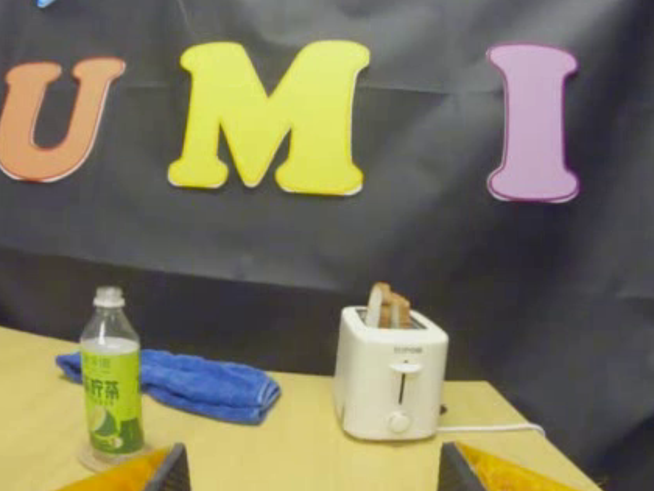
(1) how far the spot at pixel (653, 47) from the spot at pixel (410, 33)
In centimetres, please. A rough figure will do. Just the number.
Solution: 48
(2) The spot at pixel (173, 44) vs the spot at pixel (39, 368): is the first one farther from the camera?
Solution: Yep.
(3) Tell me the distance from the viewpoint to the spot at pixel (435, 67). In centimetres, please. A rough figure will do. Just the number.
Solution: 83
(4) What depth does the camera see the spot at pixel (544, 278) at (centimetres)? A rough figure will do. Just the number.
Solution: 79
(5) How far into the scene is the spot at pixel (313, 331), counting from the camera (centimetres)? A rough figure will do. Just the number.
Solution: 86
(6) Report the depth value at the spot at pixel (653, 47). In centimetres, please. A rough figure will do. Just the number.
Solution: 73
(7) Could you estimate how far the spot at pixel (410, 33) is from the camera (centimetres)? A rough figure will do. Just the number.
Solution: 84
